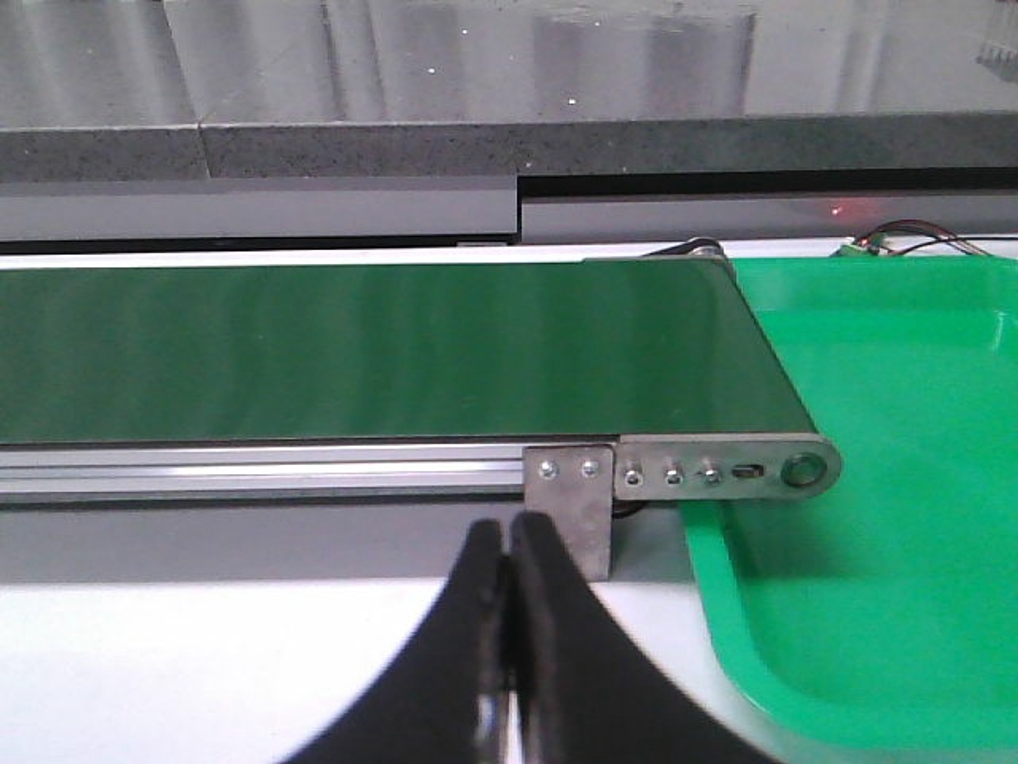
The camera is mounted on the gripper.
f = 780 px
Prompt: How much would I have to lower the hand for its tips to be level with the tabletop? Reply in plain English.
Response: The drop is 6.3 inches.

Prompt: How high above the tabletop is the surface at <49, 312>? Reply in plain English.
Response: Its height is 2.7 inches.

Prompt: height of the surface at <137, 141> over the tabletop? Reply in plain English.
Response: It's 3.4 inches up.

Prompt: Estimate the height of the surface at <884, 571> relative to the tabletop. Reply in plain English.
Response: Its height is 0.0 inches.

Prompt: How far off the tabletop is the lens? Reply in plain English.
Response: The camera is at 9.8 inches.

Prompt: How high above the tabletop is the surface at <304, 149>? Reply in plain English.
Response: It's 3.1 inches up.

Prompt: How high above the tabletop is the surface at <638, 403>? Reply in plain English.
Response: It's 2.8 inches up.

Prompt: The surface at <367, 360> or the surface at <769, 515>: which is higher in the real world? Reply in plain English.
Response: The surface at <367, 360> is higher.

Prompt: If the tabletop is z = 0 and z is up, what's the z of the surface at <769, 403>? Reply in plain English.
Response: Its height is 2.8 inches.

